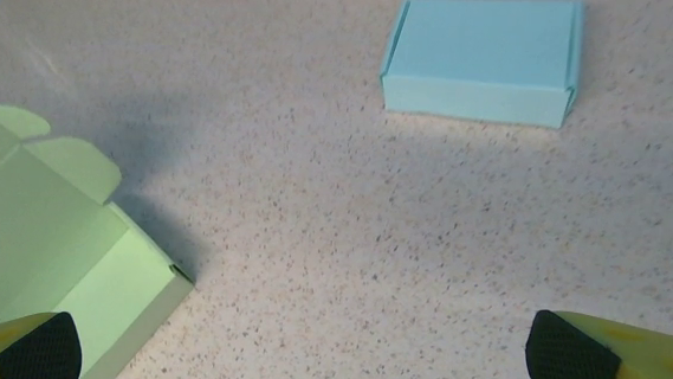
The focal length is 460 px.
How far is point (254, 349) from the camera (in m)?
0.35
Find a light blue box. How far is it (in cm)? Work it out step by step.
Position in the image: (466, 58)
Edges: (388, 47), (580, 65)
Size in pixels = sqrt((580 - 388)^2 + (65 - 47)^2) = 193 px
Physical size: about 15.5 cm
Depth = focal length * physical size / size in pixels = 460 * 15.5 / 193 = 36.9 cm
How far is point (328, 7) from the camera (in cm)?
53.8
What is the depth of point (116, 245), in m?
0.44
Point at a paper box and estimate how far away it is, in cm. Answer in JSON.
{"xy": [23, 236], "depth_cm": 36.3}
